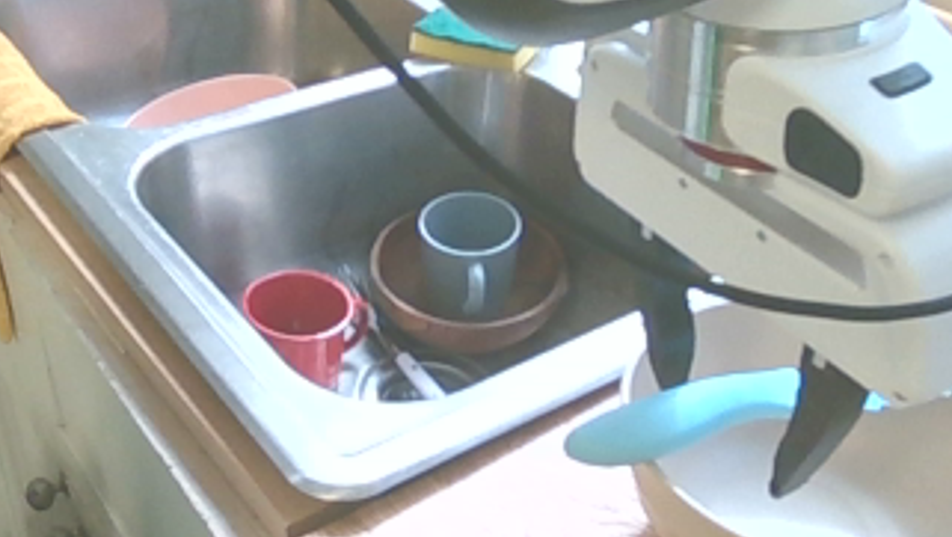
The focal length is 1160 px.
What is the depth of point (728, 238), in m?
0.45
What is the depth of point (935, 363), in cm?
38.5
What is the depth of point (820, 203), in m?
0.39
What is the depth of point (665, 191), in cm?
48.2
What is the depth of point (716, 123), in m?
0.40
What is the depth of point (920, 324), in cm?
37.4
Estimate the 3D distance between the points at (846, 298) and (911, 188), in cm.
6.1
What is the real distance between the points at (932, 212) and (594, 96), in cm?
17.1
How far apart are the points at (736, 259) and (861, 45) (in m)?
0.10
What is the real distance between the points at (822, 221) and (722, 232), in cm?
5.5
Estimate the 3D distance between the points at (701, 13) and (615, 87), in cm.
10.5
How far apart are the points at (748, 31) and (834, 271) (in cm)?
9.2
